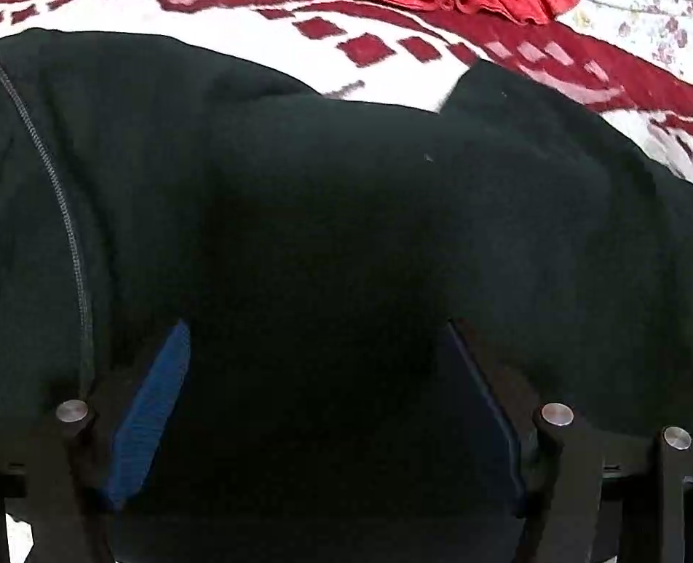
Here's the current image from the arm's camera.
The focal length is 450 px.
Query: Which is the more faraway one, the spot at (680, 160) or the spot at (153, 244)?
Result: The spot at (680, 160)
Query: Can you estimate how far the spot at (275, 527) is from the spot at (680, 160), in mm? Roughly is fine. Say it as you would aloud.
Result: Three hundred eight millimetres
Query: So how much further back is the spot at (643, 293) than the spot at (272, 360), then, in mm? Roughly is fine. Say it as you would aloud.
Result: Twenty-nine millimetres
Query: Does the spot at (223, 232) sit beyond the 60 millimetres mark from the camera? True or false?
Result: True
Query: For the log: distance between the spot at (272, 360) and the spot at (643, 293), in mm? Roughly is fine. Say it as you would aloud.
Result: One hundred forty millimetres
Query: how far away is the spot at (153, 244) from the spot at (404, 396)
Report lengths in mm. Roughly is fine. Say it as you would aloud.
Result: Eighty-three millimetres
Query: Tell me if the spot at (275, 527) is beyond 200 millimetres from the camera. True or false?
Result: False
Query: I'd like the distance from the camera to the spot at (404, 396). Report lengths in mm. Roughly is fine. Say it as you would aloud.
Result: One hundred twenty-one millimetres
